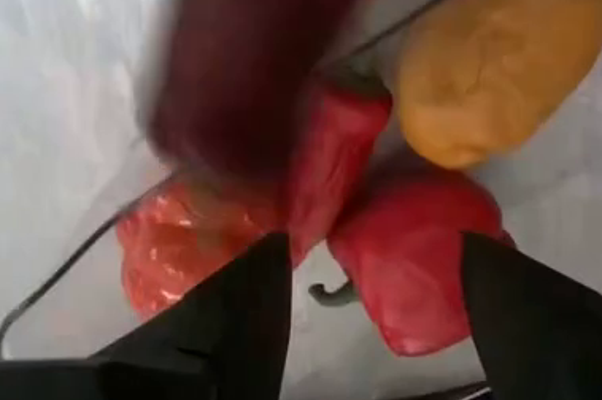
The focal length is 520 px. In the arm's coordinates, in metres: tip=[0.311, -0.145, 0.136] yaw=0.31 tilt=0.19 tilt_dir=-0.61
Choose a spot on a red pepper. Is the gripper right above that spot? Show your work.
Red pepper: at (404, 221)
Going straight down, the gripper lands at: (315, 60)
Error right in the image ≈ 0.030 m
Error up in the image ≈ -0.054 m
Image right, in the arm's axes = (cos(yaw), sin(yaw)) = (cos(0.31), sin(0.31)) = (0.952, 0.305)
Image up, in the arm's axes = (-sin(yaw), cos(yaw)) = (-0.305, 0.952)
Move = error right × image right + error up × image up = 0.030 × (0.952, 0.305) + (-0.054) × (-0.305, 0.952) = (0.045, -0.042) m
Goal = tip + move = (0.311, -0.145) + (0.045, -0.042) = (0.356, -0.187) m
Length of the move = √(0.045² + (-0.042)²) = 0.062 m
Lined up (within 0.02 m)? 0.062 ≥ 0.02, so no
